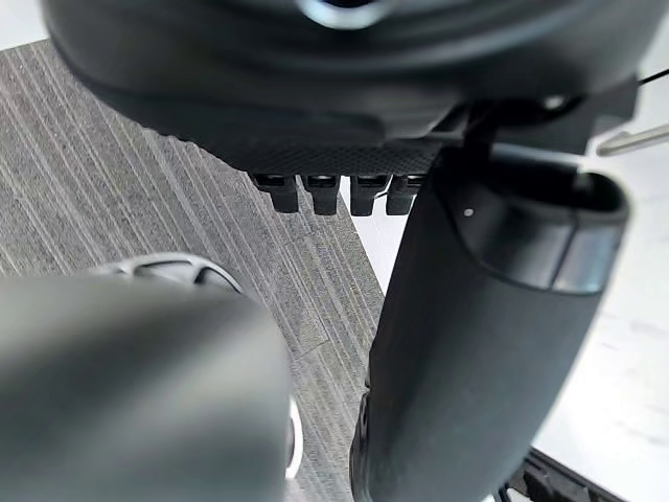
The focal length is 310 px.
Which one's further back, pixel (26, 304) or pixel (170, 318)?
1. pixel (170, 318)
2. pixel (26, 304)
1
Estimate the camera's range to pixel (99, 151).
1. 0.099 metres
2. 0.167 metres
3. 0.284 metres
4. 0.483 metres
4
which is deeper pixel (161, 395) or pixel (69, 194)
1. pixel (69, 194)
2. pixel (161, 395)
1
